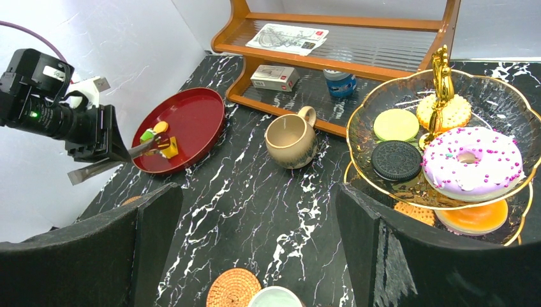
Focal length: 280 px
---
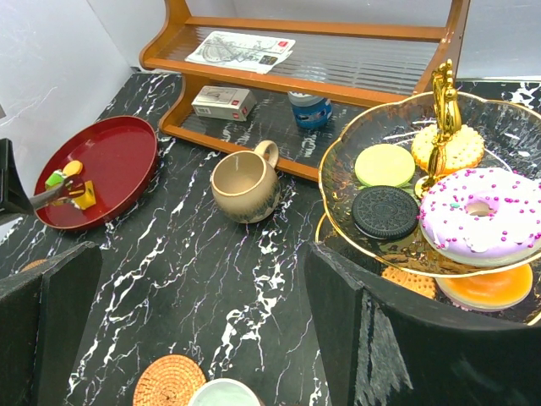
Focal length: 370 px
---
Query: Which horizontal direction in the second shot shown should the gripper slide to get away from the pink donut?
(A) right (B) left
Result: (B) left
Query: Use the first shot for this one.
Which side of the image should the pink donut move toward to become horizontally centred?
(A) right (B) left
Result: (B) left
